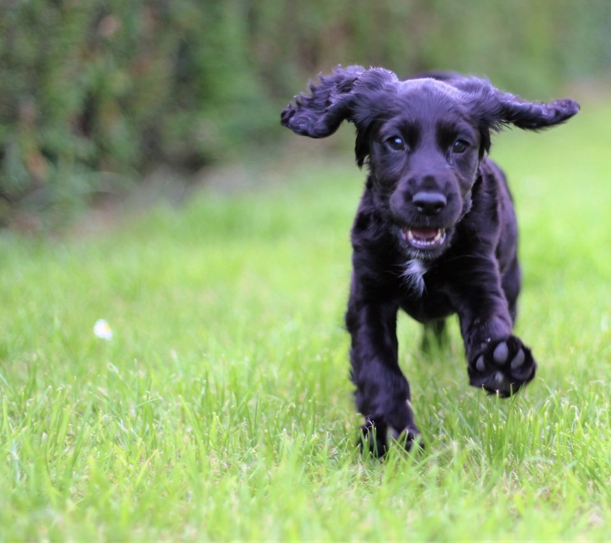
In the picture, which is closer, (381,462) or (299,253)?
(381,462)

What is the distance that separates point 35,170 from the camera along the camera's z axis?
182 inches

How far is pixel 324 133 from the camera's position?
2426 millimetres

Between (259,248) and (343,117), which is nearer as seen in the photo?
(343,117)

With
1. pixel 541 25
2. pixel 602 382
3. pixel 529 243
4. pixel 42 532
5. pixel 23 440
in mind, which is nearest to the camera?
pixel 42 532

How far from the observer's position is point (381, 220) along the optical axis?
2.26 metres

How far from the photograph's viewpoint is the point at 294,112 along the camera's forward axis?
2533 mm

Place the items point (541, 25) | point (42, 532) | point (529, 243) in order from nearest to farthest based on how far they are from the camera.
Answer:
point (42, 532), point (529, 243), point (541, 25)

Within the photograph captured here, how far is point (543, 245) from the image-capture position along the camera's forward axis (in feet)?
13.8

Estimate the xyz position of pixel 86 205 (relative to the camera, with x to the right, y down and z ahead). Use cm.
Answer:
(-155, -47, 535)

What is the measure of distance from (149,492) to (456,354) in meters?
1.66

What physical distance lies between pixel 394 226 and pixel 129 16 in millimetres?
3577

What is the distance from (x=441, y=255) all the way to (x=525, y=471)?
0.66 m

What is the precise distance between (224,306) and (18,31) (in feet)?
6.68

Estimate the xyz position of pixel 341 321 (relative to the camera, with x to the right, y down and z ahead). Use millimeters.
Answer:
(156, 217, 3268)

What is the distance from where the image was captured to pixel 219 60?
620 centimetres

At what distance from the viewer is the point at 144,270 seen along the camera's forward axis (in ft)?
13.3

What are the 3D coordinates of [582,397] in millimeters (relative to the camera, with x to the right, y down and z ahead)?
(798, 363, 2174)

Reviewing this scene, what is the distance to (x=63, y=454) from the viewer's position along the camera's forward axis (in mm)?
1839

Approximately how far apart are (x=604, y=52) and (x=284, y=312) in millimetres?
18881

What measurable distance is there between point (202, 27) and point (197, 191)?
1.35 metres

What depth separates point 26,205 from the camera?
472 centimetres

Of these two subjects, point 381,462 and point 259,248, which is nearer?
point 381,462
